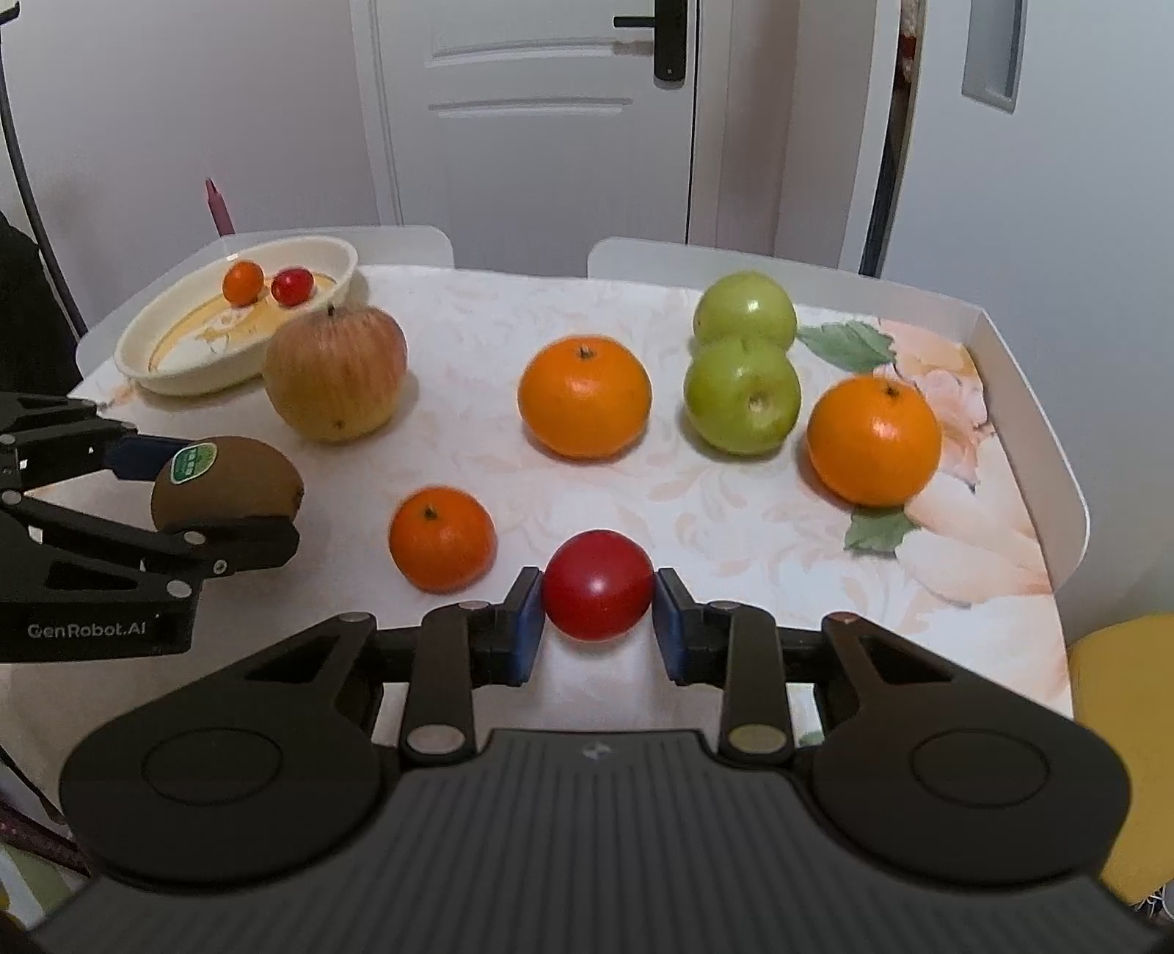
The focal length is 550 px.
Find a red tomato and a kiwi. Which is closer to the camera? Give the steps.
Red tomato: at (596, 584), depth ≈ 13.1 cm
Kiwi: at (221, 478), depth ≈ 15.6 cm
Compare the depths: 13.1 < 15.6
Closer to the camera: red tomato
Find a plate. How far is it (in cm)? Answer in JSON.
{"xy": [189, 343], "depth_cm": 32.7}
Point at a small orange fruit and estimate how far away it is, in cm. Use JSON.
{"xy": [874, 435], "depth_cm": 19.9}
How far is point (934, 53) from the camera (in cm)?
24.2
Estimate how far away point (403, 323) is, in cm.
33.8
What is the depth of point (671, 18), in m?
0.830
